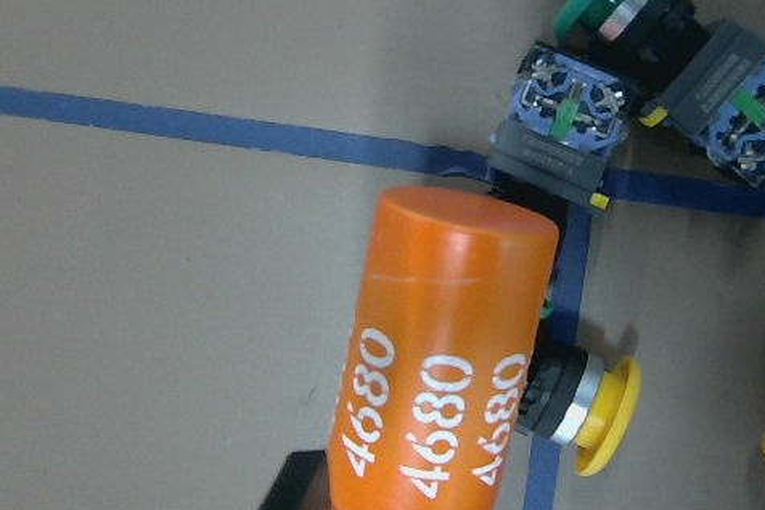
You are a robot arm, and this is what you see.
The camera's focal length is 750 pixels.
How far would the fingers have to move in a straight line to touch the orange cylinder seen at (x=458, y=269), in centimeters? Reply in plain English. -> Straight-line range from the fingertips to the orange cylinder: 4.7 cm.
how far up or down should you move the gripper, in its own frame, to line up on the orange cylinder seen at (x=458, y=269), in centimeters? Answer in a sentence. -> The up/down offset of the orange cylinder seen at (x=458, y=269) from the tool axis, in the tool frame, is 3.9 cm up.
